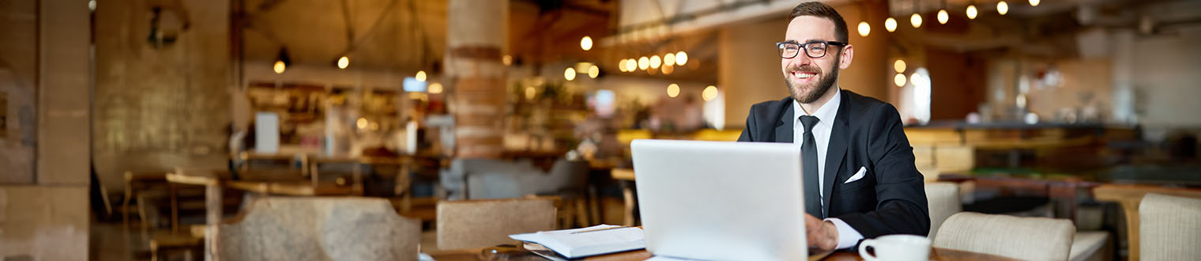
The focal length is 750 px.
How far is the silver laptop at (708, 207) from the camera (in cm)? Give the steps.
Opposite edges: (638, 199), (803, 199)
Actual span ≈ 27.8 cm
Apparent span = 803 - 638 = 165 px
Depth = focal length * actual span / apparent span = 750 * 27.8 / 165 = 126.4 cm
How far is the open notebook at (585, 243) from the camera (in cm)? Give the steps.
Opposite edges: (522, 242), (642, 229)
Actual span ≈ 25.8 cm
Apparent span = sqrt((642 - 522)^2 + (242 - 229)^2) = 121 px
Depth = focal length * actual span / apparent span = 750 * 25.8 / 121 = 159.9 cm
